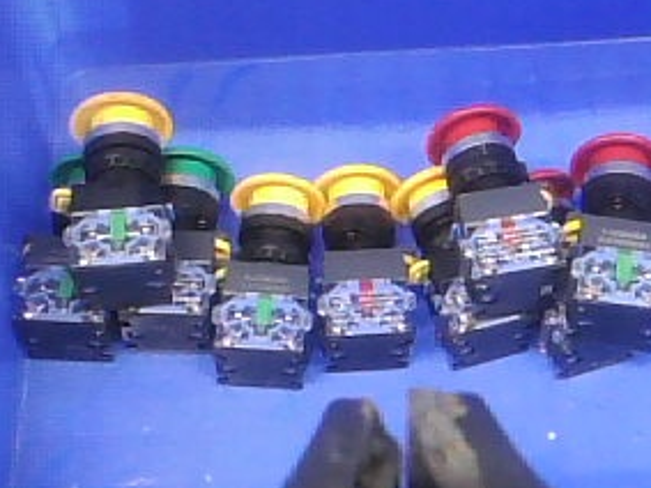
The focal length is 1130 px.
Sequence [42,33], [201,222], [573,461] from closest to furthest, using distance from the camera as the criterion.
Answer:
[573,461], [201,222], [42,33]

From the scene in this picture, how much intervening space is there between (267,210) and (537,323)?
0.114m

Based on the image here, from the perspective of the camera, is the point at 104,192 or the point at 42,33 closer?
the point at 104,192

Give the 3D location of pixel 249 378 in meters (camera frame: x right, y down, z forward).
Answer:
(-0.028, 0.050, 0.428)

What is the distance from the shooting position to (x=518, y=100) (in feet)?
1.685

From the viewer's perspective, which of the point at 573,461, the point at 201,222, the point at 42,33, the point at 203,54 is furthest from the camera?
the point at 203,54

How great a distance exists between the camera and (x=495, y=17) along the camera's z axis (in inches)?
20.39

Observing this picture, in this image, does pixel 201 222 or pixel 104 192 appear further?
pixel 201 222

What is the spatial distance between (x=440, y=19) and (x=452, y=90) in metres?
0.033

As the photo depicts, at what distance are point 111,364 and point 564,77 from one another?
24.4cm

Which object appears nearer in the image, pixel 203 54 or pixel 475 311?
pixel 475 311

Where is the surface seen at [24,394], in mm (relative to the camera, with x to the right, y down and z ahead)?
(-112, 56, 435)

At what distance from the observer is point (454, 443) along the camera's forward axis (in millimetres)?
108

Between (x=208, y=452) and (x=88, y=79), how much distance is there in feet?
0.648

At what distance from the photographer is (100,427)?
42.7cm

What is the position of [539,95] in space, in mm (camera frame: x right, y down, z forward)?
(99, -69, 515)

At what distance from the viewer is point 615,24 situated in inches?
20.67

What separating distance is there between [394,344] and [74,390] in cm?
12.2

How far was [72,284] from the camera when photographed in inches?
16.65

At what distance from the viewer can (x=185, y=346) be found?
43.3cm

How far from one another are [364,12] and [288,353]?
0.590ft

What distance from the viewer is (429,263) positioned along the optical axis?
17.10 inches

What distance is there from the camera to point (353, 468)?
10.4 centimetres
